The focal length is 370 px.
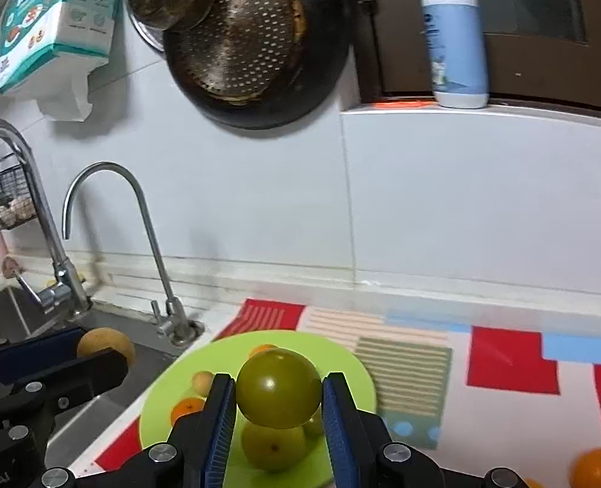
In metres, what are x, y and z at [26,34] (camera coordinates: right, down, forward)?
(-0.379, -0.318, 0.350)

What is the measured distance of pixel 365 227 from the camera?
0.415 metres

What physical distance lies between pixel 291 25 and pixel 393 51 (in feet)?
0.462

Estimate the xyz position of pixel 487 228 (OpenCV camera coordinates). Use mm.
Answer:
(200, -21, 357)

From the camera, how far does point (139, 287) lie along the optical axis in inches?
23.55

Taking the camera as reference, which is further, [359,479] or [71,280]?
[71,280]

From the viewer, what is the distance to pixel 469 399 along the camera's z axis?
0.974ft

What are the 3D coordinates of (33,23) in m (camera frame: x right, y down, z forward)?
(-0.358, -0.325, 0.339)

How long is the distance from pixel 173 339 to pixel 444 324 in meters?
0.352

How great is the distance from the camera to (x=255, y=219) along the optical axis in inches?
18.54

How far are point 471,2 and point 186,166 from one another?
1.337ft

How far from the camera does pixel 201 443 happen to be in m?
0.077

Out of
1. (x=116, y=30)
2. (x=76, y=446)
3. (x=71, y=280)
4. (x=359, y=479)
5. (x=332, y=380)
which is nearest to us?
(x=359, y=479)

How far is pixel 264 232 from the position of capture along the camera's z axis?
47.3cm

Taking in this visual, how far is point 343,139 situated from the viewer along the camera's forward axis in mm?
383

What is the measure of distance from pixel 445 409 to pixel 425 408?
0.062 feet

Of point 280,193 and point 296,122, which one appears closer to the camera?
point 296,122

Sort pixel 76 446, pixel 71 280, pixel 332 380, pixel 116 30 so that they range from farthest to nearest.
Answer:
1. pixel 71 280
2. pixel 116 30
3. pixel 76 446
4. pixel 332 380

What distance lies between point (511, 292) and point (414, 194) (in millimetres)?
158

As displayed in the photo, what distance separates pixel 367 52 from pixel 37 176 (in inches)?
21.10

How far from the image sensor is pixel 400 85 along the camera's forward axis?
39.8 cm

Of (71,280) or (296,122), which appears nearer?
(296,122)

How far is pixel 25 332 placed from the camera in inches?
21.47
